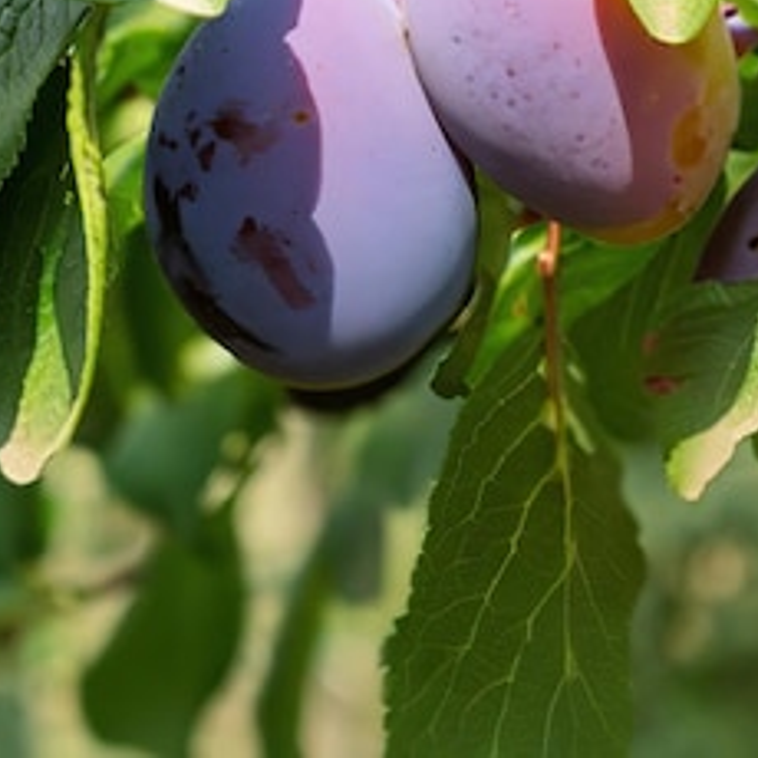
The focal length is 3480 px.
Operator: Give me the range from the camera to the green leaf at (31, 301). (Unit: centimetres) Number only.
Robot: 39.7
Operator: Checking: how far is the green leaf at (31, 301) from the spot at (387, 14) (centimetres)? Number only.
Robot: 5.4
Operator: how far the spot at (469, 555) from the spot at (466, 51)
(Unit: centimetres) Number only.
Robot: 7.2
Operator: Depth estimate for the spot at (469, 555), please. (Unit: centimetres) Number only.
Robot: 43.7
